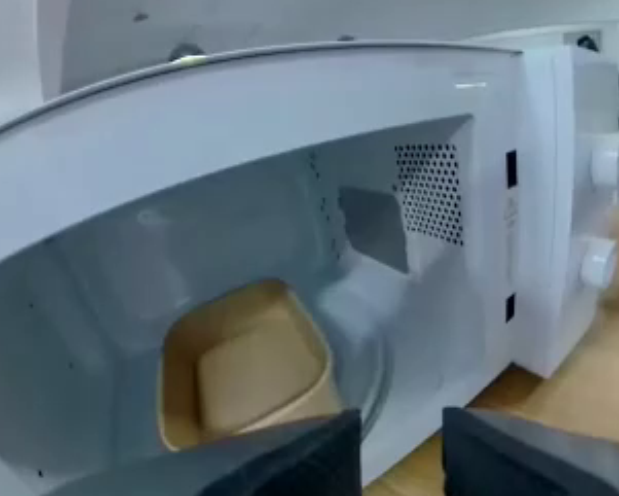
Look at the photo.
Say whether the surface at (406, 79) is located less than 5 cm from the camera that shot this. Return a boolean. False
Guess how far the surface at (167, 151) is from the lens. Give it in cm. Approx. 8.9 cm
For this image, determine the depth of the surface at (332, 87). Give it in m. Approx. 0.102 m
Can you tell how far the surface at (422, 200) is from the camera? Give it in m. Approx. 0.201 m
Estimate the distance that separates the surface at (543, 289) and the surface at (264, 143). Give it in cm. Approx. 19.6 cm
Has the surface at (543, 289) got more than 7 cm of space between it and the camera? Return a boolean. True
